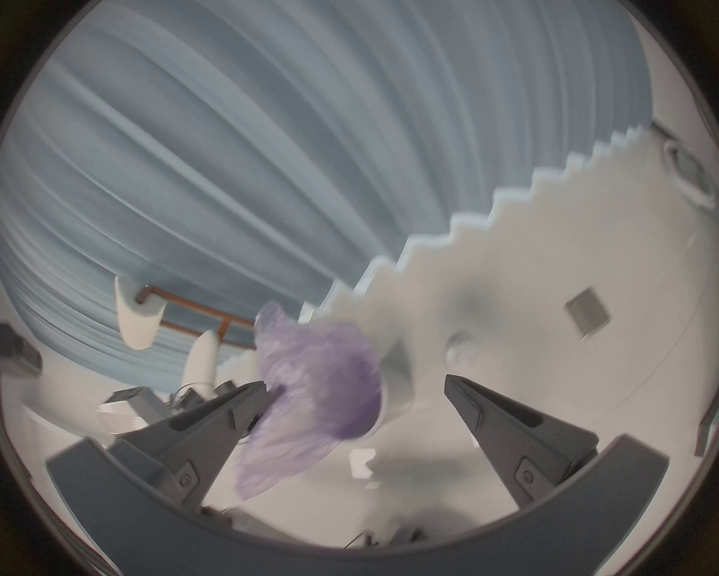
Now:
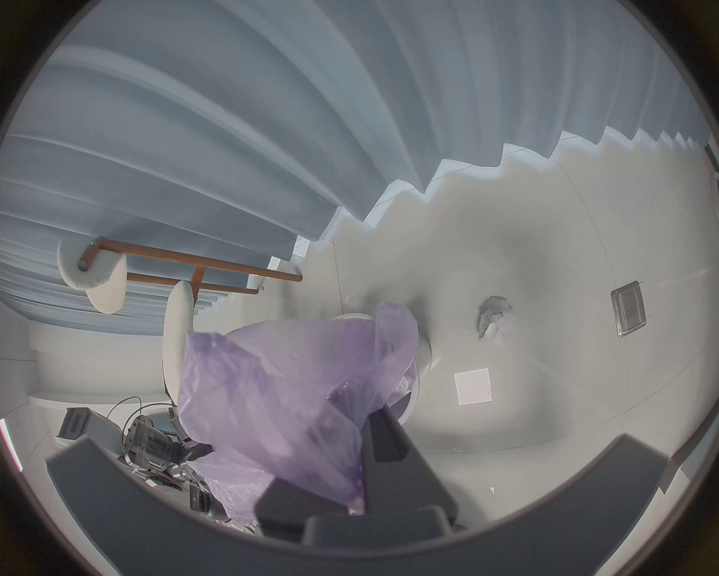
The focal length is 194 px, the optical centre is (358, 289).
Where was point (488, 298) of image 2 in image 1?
[452, 334]
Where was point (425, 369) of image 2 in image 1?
[409, 402]
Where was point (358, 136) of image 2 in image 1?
[343, 228]
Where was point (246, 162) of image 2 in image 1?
[267, 247]
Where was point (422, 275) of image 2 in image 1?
[399, 325]
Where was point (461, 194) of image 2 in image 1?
[424, 260]
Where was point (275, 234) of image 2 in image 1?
[285, 302]
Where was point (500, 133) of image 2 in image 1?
[441, 212]
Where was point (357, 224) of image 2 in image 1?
[350, 292]
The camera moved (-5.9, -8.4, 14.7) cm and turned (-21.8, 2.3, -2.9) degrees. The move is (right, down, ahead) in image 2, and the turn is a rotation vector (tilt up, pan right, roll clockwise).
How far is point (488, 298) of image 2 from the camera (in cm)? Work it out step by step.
In image 1: (452, 334)
Lens distortion: too large to triangulate
Estimated depth ~ 43.1 cm
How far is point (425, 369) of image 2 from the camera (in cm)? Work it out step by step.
In image 1: (409, 402)
Lens distortion: too large to triangulate
Estimated depth ~ 47.8 cm
